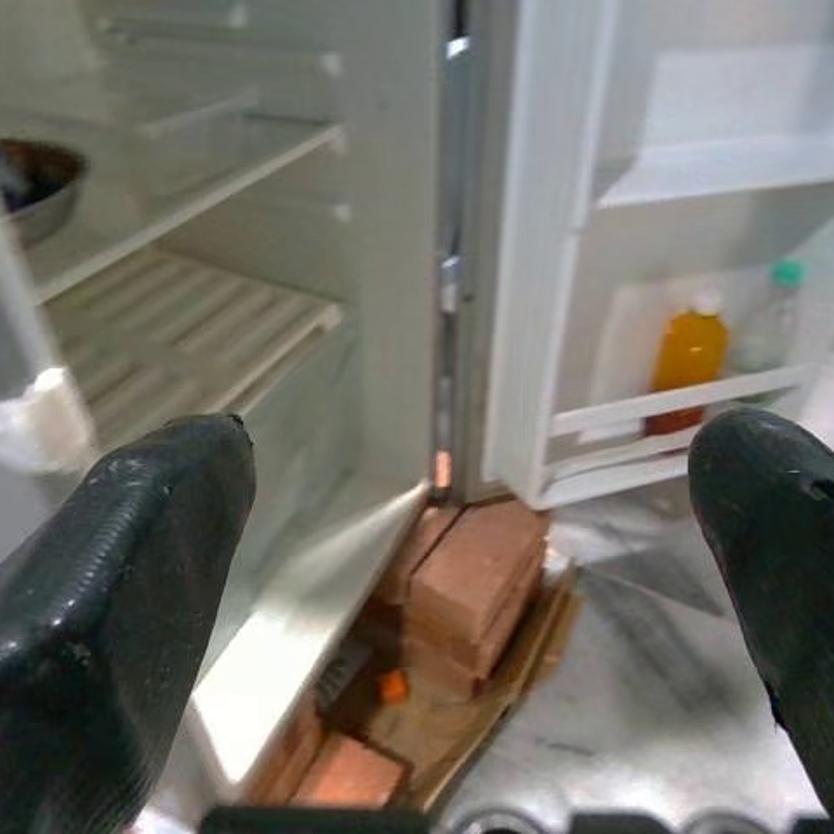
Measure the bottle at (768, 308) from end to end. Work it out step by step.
Actual span ≈ 12.6 cm
Endpoints: (755, 371), (779, 261)
Span in pixels = sqrt((779 - 755)^2 + (371 - 261)^2) = 113 px
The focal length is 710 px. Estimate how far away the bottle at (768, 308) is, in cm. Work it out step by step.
Depth = focal length * actual span / span in pixels = 710 * 12.6 / 113 = 79.2 cm
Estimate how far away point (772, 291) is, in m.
0.754
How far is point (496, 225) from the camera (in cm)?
62.0
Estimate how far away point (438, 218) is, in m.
0.633
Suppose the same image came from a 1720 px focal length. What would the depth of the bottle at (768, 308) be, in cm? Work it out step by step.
Depth = focal length * actual span / span in pixels = 1720 * 12.6 / 113 = 191.8 cm
